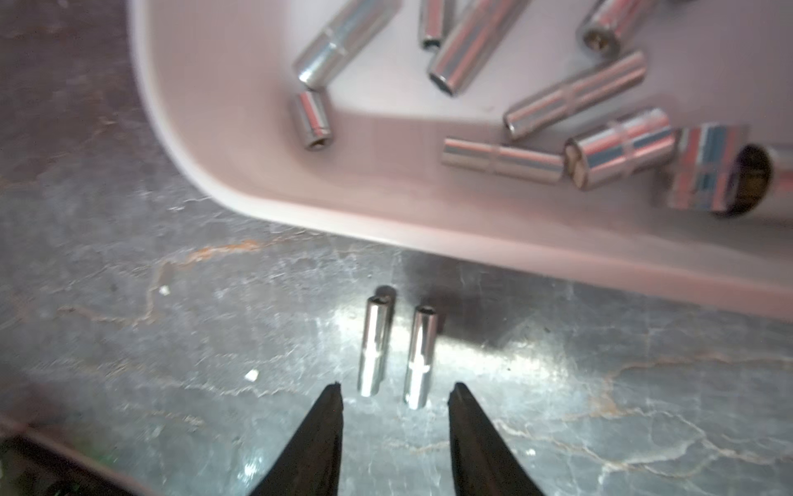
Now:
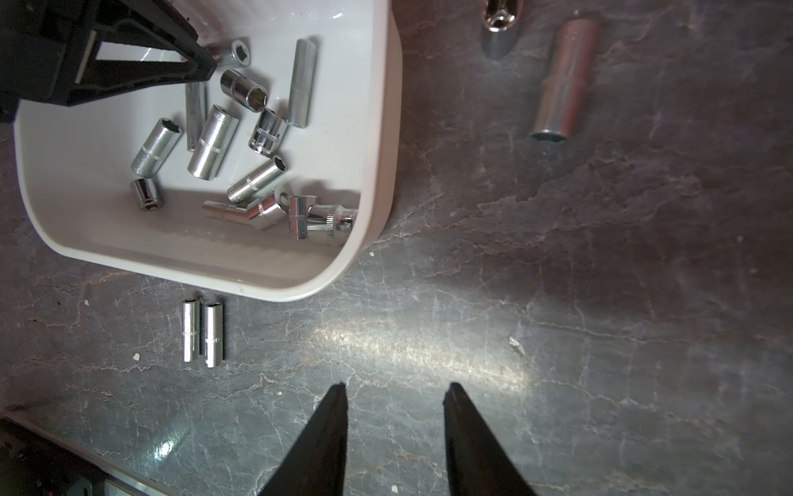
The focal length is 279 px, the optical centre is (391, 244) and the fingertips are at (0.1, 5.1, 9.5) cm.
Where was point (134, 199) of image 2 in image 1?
[293, 126]
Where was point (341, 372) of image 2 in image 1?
[672, 432]
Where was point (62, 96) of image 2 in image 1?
out of view
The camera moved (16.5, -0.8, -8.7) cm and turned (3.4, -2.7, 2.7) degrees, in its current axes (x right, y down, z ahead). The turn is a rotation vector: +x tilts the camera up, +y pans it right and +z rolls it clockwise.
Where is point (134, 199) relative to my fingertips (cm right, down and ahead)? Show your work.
Same point in image 1: (293, 126)
Lens distortion: small
Corrected for the turn = (293, 126) rotated by (-3.4, 2.7, -2.7) degrees = (305, 151)
Parallax in x = 305 - 134 = 171 px
Pixels from centre = 305 - 391 = -86 px
Depth = (focal length * move right - pixels from centre * move ahead) / parallax = (279 * 16.5 - (-86) * (-8.7)) / 171 = (4603.5 - 748.2) / 171 = 3855.3 / 171 = 22.5 cm
Right of the camera: about -20.8 cm
Down from the camera: about -3.4 cm
From the fingertips = (right, down, depth) - fingertips = (-20.8, -3.4, 22.5) - (0.1, 5.1, 9.5) = (-20.9, -8.5, 13.0) cm
Is that point where the fingertips would close? no
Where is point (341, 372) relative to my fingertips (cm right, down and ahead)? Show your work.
Same point in image 1: (672, 432)
Lens distortion: small
Corrected for the turn = (672, 432) rotated by (-3.4, 2.7, -2.7) degrees = (723, 453)
Parallax in x = 723 - 341 = 382 px
Pixels from centre = 723 - 391 = 332 px
Depth = (focal length * move right - pixels from centre * move ahead) / parallax = (279 * 16.5 - 332 * (-8.7)) / 382 = (4603.5 - (-2888.4)) / 382 = 7491.9 / 382 = 19.6 cm
Right of the camera: about -3.5 cm
Down from the camera: about 8.4 cm
From the fingertips = (right, down, depth) - fingertips = (-3.5, 8.4, 19.6) - (0.1, 5.1, 9.5) = (-3.6, 3.3, 10.1) cm
Is that point where the fingertips would close? no
